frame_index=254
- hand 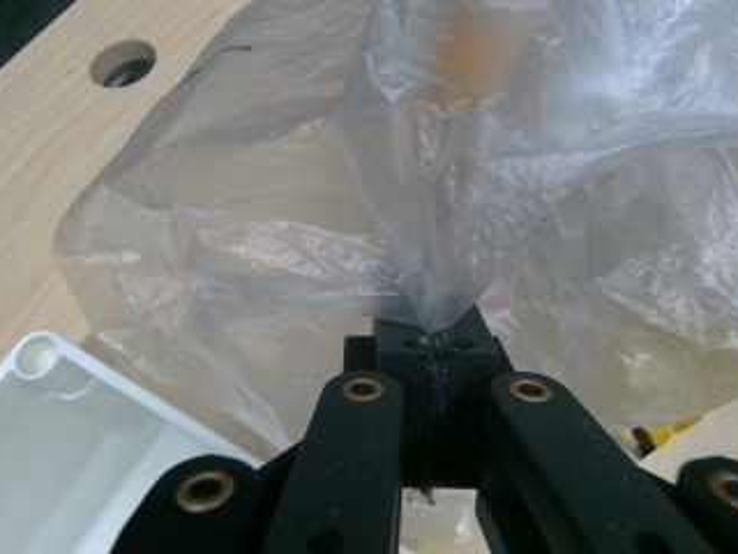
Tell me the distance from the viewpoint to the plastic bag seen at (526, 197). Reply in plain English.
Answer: About 0.101 m from the camera.
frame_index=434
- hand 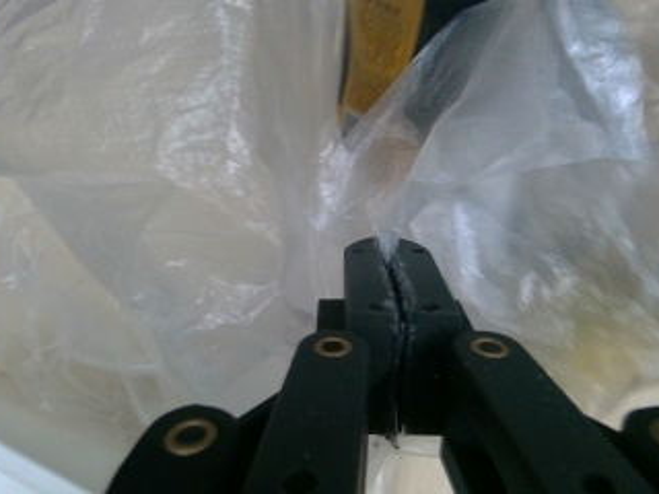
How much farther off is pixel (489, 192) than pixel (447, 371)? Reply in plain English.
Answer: Depth difference is 0.121 m.
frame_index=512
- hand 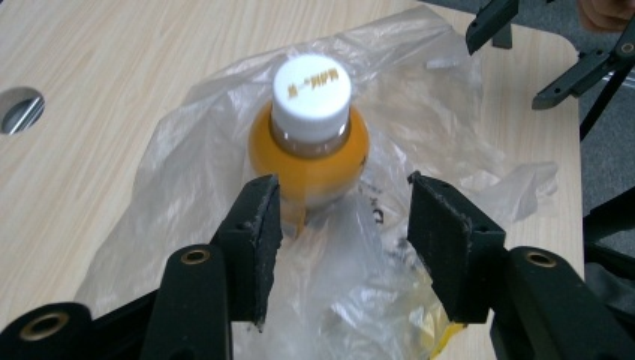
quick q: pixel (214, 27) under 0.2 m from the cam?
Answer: Nope.
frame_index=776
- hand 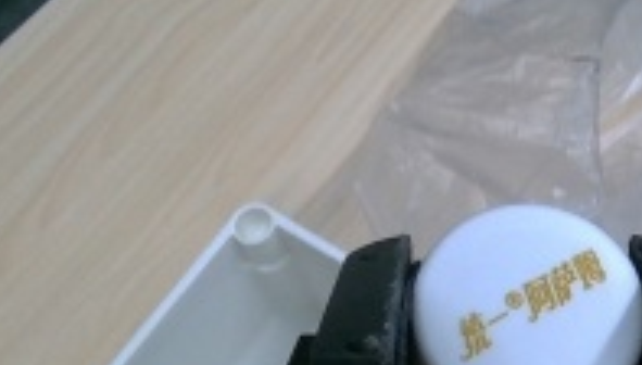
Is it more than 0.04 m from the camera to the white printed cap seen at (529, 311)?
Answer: Yep.
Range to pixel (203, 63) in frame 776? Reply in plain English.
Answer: That's 0.463 m.
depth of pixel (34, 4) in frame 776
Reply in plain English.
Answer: The depth is 1.482 m.
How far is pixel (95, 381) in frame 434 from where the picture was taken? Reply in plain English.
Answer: Pixel (95, 381) in frame 434 sits about 0.180 m away.
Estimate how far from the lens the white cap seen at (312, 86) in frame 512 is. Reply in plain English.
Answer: The camera is 0.119 m from the white cap seen at (312, 86) in frame 512.
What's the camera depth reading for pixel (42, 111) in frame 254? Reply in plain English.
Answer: Approximately 0.353 m.
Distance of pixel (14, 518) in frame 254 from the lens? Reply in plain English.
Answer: I'd estimate 0.214 m.
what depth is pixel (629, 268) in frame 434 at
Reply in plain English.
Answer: About 0.190 m from the camera.
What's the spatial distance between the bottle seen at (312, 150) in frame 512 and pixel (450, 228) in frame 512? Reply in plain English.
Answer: Approximately 0.070 m.
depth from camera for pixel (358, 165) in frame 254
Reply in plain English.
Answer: It's 0.111 m away.
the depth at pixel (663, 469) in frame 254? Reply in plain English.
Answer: Pixel (663, 469) in frame 254 sits about 0.228 m away.
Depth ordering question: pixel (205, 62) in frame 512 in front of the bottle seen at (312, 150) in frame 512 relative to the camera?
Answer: Nope.
